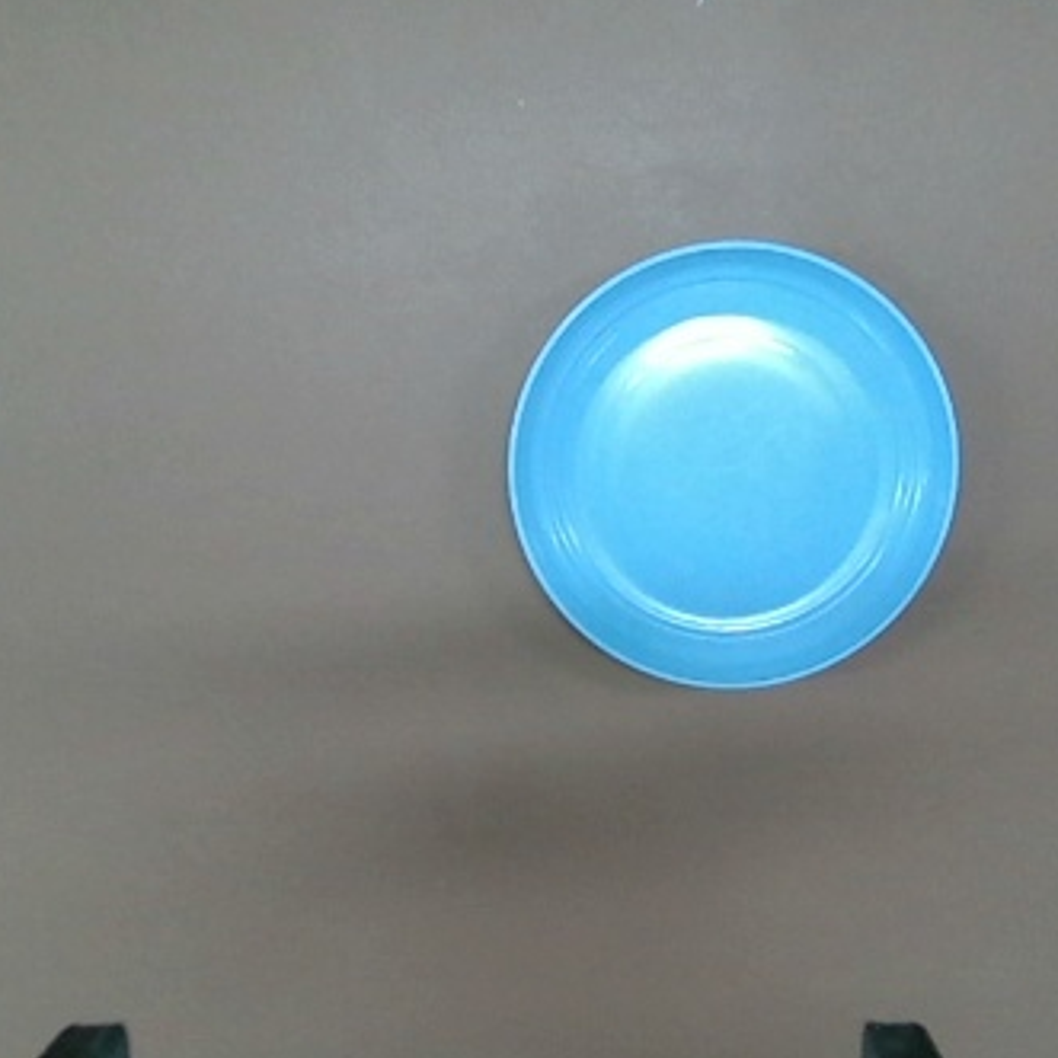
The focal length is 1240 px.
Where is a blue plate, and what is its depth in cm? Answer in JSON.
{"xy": [736, 439], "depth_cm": 55.9}
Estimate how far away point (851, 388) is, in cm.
55.3
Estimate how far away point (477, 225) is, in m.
0.554
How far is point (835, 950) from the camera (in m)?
0.604
